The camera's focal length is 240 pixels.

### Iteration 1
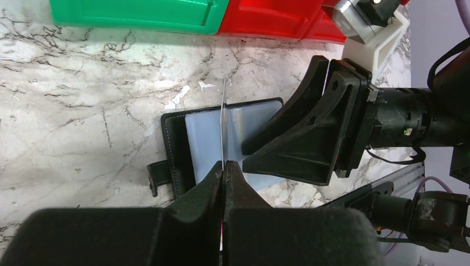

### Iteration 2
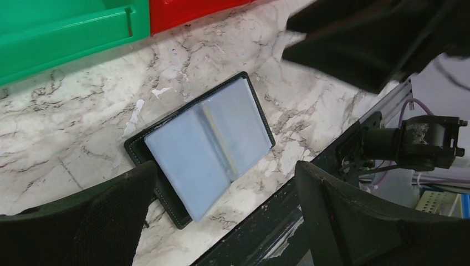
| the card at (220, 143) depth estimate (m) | 0.257 |
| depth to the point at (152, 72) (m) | 0.219 |
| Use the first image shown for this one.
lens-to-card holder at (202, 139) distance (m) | 0.219 |
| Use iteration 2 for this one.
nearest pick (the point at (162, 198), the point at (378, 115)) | point at (162, 198) |
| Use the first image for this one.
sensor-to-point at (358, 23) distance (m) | 0.174 |
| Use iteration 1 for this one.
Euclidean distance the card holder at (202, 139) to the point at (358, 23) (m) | 0.154 |
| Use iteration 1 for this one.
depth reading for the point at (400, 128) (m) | 0.203 |
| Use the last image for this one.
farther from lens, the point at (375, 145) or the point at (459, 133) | point at (375, 145) |
